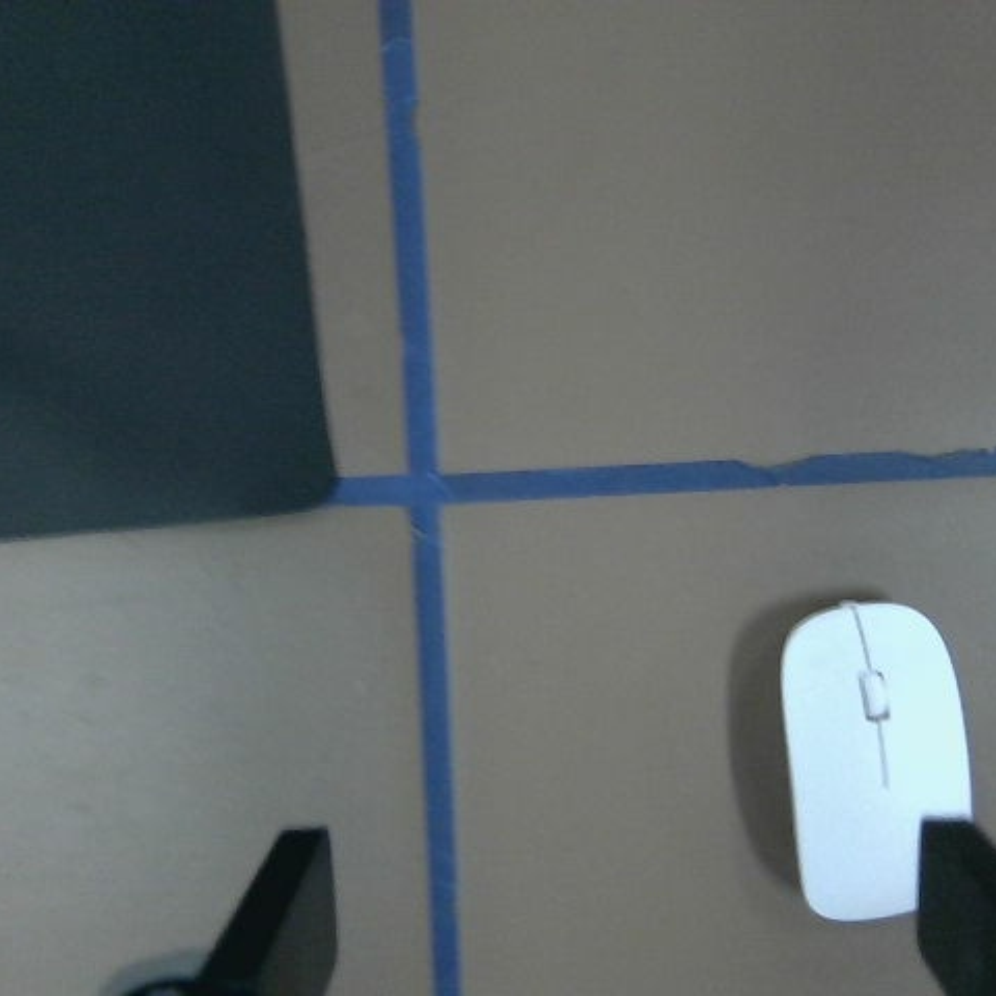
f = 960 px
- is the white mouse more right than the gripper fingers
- yes
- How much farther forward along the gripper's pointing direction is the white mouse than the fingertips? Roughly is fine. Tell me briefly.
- 14 centimetres from the fingertips.
